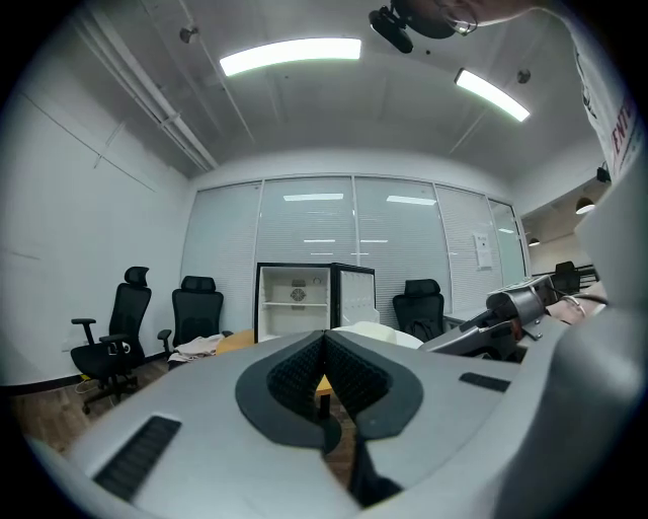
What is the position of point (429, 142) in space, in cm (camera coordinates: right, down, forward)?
(169.2, -182.1, 178.0)

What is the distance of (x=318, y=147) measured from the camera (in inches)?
69.95

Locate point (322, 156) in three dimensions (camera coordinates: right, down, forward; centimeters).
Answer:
(-0.5, -128.5, 174.1)

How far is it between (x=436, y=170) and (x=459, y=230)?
0.902 meters

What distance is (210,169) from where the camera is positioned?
1787 millimetres

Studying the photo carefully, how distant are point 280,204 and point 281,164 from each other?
1.958 ft

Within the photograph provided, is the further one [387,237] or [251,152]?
[251,152]

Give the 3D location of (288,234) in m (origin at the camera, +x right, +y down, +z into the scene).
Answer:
(-0.360, -0.234, 1.545)

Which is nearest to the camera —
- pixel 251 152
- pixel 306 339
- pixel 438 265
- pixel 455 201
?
pixel 306 339

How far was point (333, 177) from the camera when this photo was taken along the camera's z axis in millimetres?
1682

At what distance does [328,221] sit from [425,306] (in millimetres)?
1256

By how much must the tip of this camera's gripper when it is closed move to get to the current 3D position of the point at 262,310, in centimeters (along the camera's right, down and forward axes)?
(-33.0, 23.3, 65.1)

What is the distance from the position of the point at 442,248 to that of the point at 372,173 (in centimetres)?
120.5

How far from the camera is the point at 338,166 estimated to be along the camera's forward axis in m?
1.699

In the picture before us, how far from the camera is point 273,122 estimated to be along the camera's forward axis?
1.915 meters

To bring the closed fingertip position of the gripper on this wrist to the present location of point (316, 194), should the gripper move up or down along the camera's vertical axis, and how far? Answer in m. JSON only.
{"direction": "up", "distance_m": 0.764}

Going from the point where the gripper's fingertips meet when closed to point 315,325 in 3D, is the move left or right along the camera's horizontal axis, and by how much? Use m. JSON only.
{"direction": "left", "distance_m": 0.055}

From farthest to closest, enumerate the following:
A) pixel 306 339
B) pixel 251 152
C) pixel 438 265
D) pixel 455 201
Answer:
pixel 251 152 → pixel 455 201 → pixel 438 265 → pixel 306 339

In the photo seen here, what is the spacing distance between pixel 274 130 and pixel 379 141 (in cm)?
155.9

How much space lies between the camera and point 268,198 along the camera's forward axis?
1646mm

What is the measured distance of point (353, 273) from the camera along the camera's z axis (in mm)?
836

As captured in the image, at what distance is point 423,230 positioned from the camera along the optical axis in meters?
1.511

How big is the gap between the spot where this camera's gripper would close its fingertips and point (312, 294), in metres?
0.863

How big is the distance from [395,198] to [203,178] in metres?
2.645

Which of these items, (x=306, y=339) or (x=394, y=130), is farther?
(x=394, y=130)

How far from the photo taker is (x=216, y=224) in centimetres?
159.6

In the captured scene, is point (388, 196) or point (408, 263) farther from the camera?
point (388, 196)
